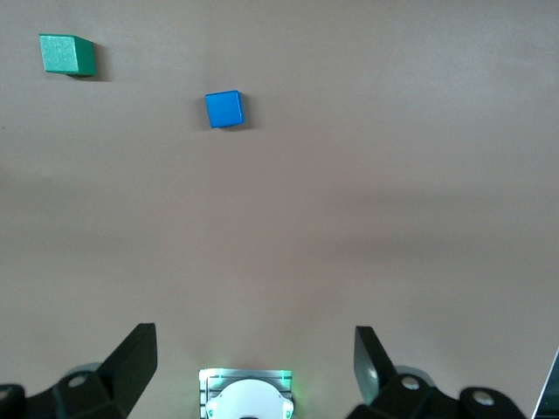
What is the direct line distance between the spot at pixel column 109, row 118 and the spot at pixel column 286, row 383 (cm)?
62.3 cm

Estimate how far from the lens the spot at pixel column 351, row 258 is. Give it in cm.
64.1 cm

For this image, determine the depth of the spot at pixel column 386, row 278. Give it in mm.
655 mm

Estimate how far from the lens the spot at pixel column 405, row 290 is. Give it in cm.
66.5 cm

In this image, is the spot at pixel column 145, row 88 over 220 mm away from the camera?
Yes

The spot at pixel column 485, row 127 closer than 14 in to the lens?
No

